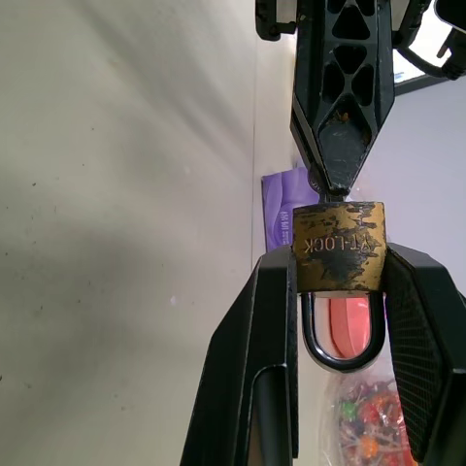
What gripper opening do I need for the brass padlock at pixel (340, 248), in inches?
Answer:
roughly 0.9 in
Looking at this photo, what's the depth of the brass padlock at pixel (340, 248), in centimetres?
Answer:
roughly 9.5 cm
